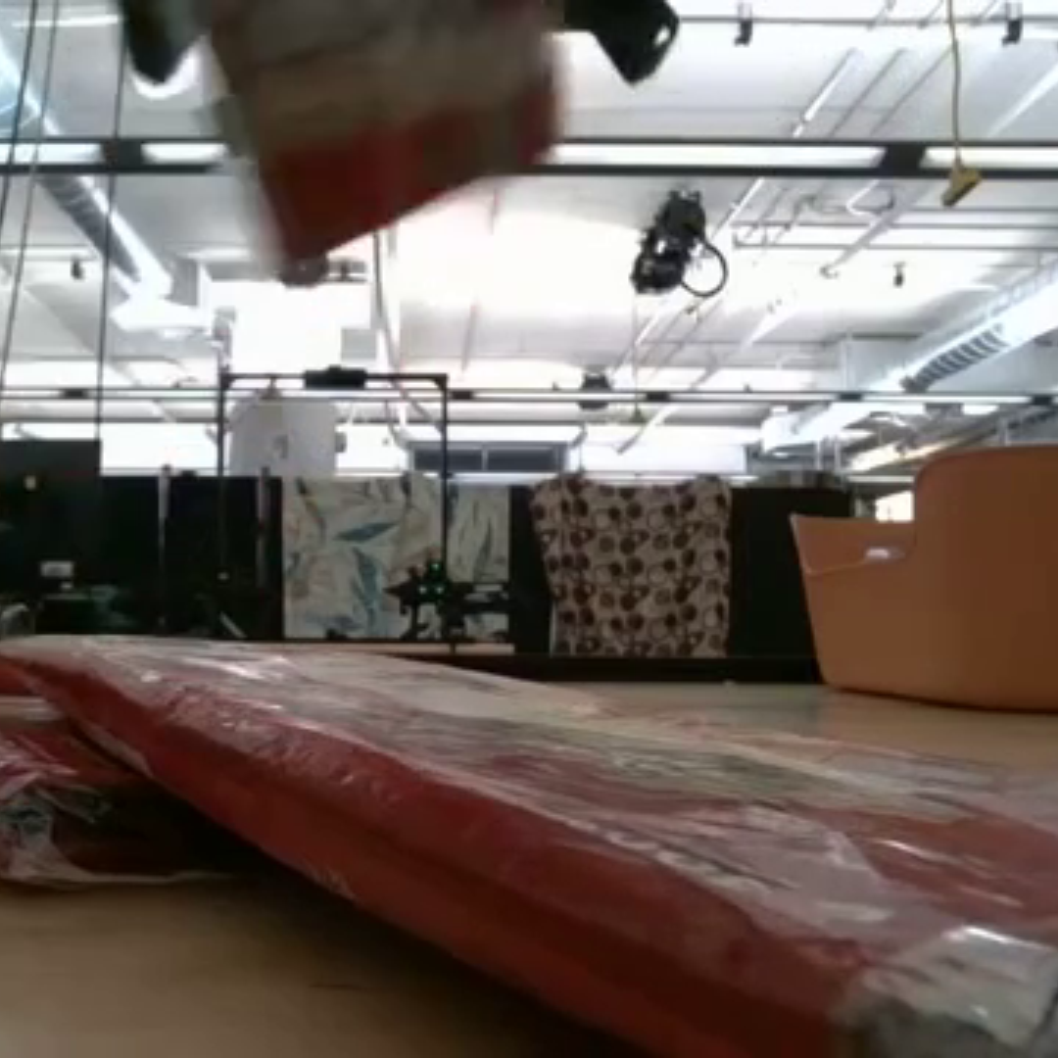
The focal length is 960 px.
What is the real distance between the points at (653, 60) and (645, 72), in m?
0.009
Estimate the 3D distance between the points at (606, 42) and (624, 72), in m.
0.018
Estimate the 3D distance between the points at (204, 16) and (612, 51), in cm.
21.0
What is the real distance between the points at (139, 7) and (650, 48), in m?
0.242
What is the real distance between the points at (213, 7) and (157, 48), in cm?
4.8
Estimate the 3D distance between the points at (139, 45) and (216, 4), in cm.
5.0
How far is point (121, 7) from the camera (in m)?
0.378
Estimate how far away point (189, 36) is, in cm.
41.2
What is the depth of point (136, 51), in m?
0.398
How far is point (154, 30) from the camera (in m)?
0.382
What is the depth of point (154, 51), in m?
0.393
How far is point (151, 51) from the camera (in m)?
0.394
